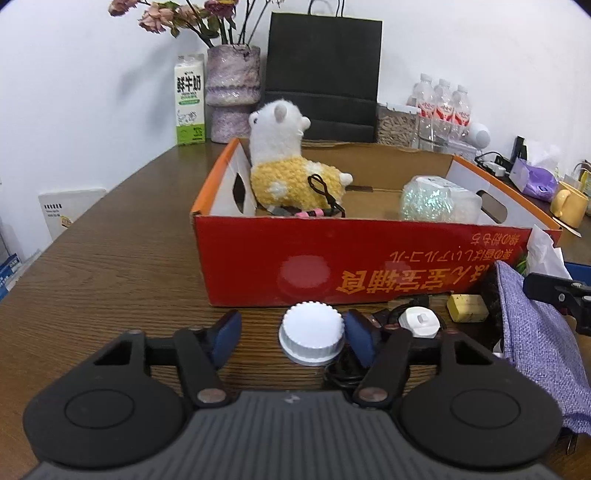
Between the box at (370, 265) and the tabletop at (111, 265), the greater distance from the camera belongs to the tabletop.
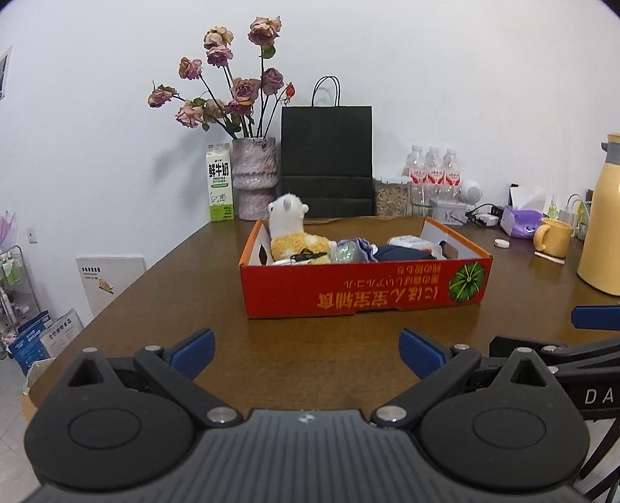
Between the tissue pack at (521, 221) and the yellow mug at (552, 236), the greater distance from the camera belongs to the tissue pack.
